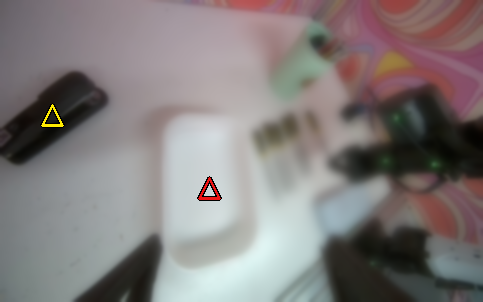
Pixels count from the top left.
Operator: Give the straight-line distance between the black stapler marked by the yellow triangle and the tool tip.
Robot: 33.8 cm
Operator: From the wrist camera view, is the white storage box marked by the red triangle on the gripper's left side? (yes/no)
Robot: yes
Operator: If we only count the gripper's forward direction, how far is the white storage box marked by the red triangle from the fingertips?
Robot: 21.9 cm
